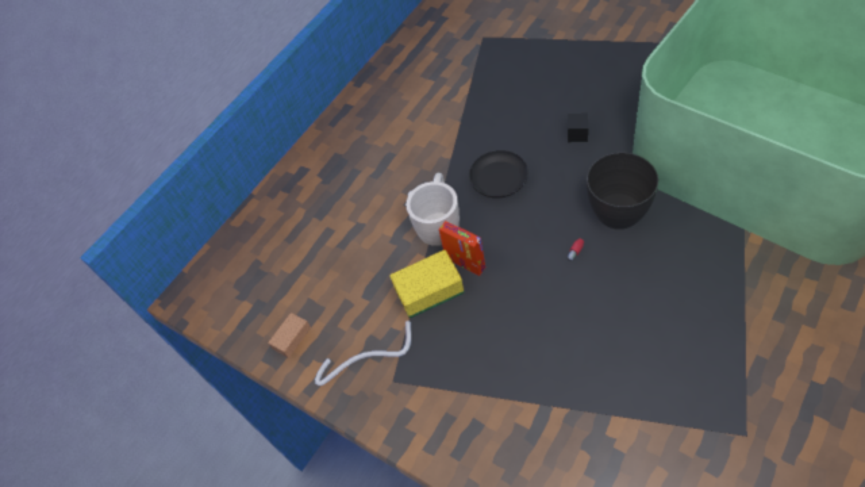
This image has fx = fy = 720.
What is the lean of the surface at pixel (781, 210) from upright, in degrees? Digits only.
0
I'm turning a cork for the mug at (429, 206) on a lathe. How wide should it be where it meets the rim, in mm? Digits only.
63
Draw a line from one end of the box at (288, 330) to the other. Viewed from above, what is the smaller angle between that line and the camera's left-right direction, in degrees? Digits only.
58
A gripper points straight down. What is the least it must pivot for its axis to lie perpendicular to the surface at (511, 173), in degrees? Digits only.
1
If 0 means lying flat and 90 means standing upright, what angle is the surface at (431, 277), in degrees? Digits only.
0
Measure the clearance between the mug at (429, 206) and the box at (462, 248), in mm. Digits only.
10
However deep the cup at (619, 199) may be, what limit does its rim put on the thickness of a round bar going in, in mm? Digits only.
92
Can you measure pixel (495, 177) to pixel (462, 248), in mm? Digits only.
177
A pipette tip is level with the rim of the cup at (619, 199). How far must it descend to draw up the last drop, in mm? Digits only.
74
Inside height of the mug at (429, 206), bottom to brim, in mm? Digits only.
63
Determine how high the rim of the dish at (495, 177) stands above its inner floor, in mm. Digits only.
13
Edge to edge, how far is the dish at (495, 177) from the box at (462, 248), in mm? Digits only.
100
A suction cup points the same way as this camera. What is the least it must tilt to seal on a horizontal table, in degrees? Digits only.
35
